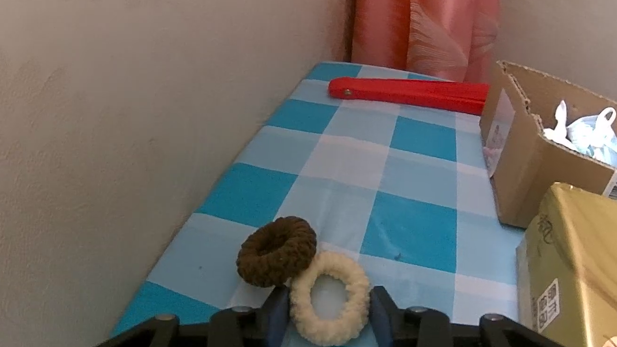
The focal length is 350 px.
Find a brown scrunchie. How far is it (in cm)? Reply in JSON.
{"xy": [275, 252], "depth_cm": 15.6}
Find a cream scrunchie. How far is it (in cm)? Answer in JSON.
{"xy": [327, 304], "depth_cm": 15.8}
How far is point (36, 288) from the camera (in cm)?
10.2
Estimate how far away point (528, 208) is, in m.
0.194
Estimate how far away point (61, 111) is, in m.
0.101
